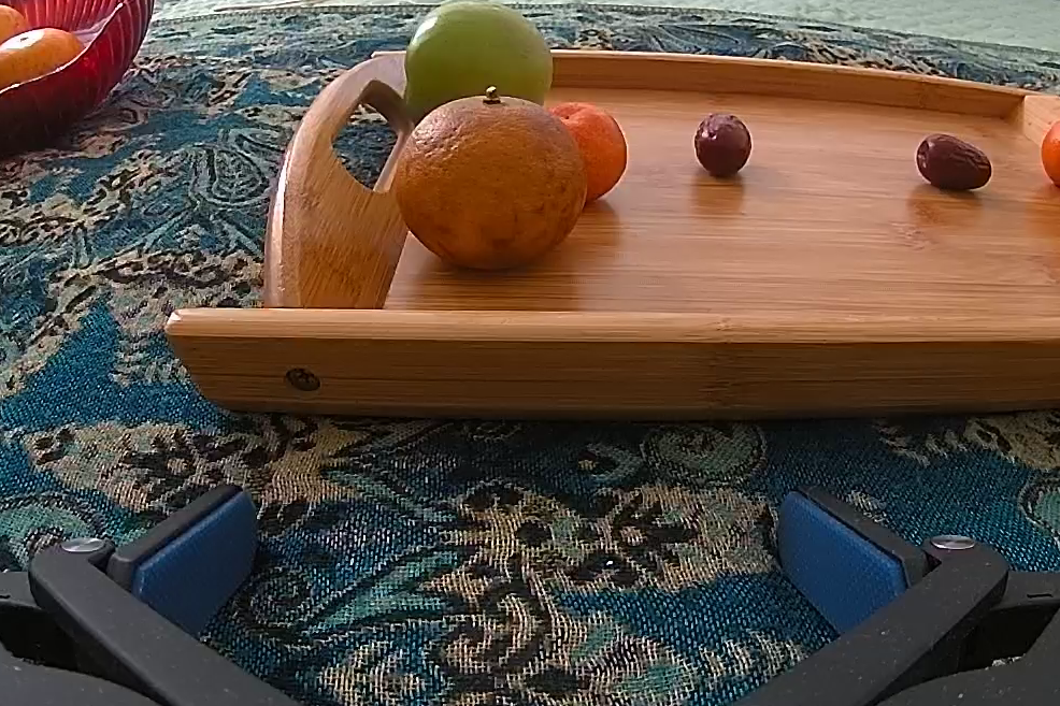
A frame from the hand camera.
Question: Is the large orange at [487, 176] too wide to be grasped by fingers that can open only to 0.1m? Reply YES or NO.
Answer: NO.

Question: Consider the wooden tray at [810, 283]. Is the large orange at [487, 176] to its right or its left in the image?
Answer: left

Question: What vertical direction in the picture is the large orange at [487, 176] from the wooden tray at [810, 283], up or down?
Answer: up

